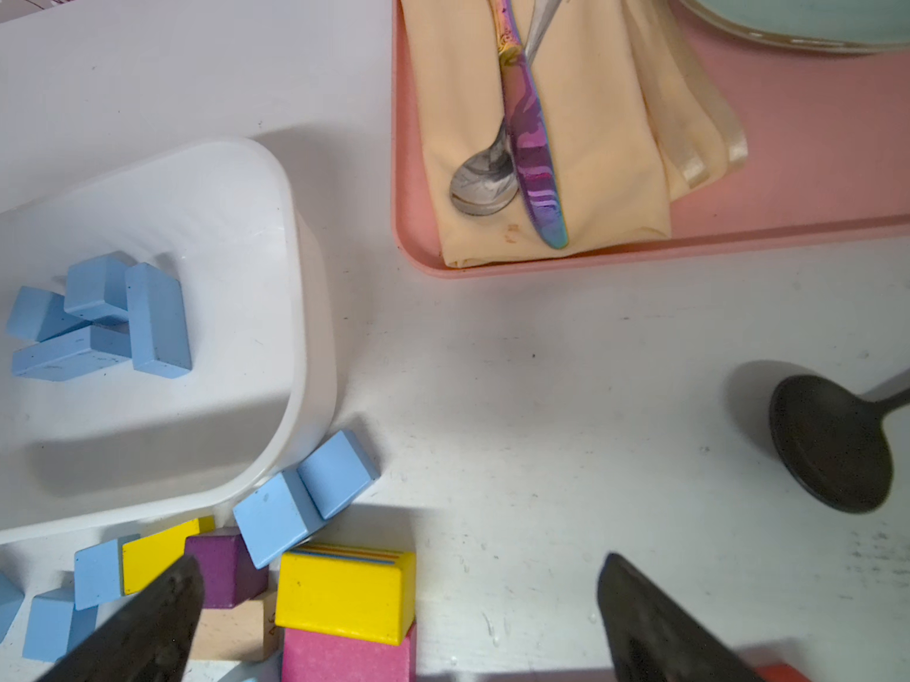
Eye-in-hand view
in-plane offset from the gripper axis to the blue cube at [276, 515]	5.9 centimetres left, 5.9 centimetres down.
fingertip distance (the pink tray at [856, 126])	27.6 centimetres.
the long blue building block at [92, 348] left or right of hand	Left.
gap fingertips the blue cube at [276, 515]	10.9 centimetres.
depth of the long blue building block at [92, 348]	23.1 centimetres.
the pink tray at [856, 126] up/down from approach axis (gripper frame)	9.3 centimetres up.
